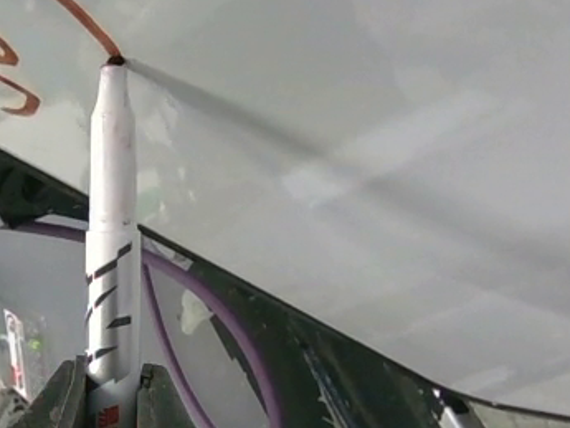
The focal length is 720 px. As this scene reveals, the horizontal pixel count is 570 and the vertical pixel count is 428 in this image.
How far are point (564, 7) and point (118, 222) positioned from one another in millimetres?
77

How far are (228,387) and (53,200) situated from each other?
0.588 feet

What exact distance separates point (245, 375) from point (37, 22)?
31.9cm

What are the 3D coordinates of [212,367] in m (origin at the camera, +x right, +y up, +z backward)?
(-0.047, -0.099, -0.456)

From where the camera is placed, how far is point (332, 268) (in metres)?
0.23

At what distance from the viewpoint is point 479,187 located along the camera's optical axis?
16.3 cm

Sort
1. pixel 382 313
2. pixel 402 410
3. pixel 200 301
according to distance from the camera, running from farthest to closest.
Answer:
pixel 200 301 → pixel 402 410 → pixel 382 313

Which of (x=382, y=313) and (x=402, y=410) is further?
(x=402, y=410)

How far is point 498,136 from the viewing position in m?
0.15

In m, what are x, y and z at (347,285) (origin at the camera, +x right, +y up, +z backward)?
(0.019, -0.023, -0.232)

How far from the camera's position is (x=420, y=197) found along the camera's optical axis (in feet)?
0.57

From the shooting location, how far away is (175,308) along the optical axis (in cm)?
47.9

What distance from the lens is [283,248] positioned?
22.5 centimetres

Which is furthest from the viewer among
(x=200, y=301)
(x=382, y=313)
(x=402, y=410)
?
(x=200, y=301)

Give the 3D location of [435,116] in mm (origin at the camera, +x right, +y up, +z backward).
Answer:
(28, 18, -148)

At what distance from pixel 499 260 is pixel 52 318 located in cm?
54.0

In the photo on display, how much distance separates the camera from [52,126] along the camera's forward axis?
187 millimetres

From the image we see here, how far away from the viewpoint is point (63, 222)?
49.9 centimetres

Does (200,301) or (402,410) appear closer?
(402,410)

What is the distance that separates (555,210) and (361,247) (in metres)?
0.06

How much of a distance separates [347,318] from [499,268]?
0.08m

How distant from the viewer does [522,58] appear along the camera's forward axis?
12.9cm
